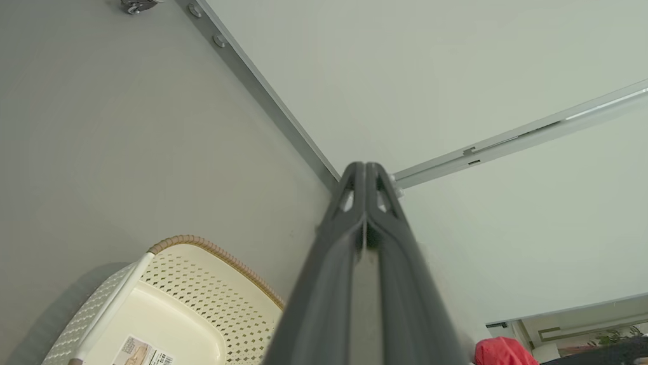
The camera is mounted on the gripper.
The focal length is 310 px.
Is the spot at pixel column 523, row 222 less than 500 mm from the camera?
no

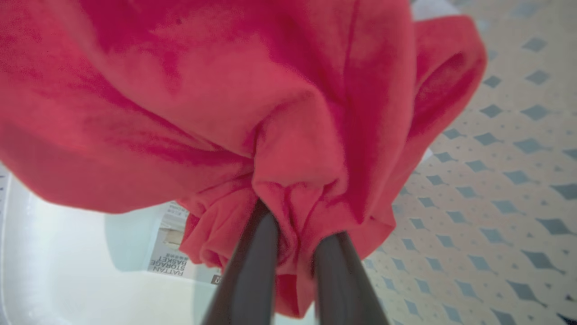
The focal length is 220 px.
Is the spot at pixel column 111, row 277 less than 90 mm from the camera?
no

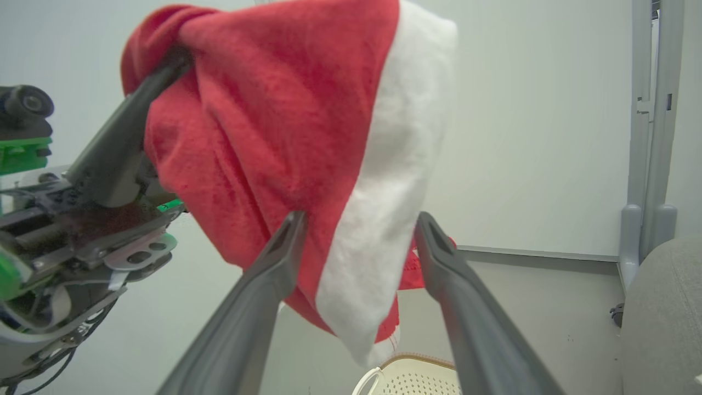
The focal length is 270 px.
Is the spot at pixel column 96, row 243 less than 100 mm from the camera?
no

